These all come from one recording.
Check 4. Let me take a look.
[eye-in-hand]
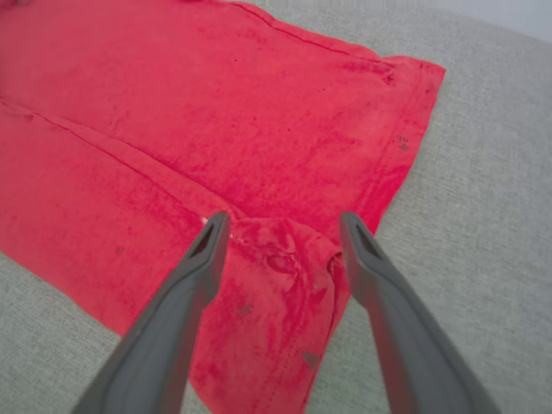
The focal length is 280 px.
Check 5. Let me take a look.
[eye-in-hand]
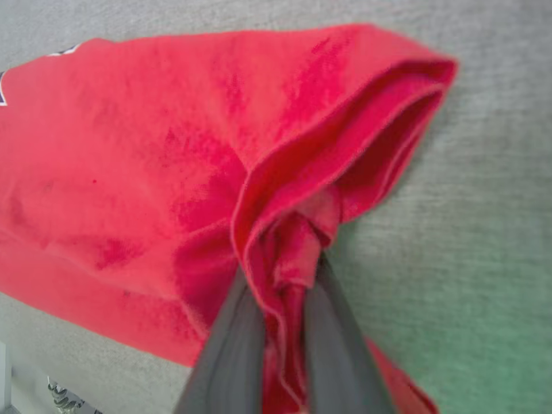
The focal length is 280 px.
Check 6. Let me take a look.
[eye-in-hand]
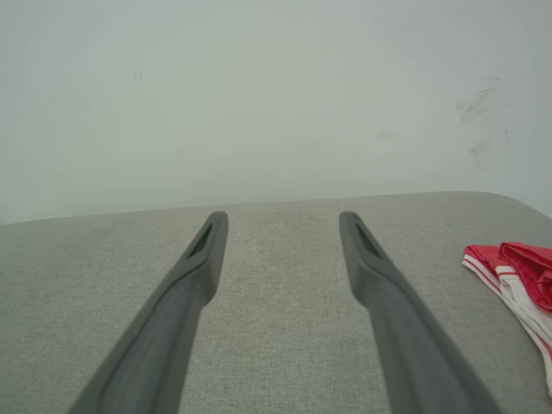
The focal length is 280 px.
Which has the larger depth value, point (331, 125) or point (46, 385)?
point (331, 125)
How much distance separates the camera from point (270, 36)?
56.2cm
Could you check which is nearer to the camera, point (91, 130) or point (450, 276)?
point (450, 276)
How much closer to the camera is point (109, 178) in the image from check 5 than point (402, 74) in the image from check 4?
7.2cm
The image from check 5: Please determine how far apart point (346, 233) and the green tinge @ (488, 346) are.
4.9cm
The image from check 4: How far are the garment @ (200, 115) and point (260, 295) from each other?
12.3cm
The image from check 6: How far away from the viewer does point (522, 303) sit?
23.1cm
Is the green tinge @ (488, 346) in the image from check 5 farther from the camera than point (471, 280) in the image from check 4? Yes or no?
no
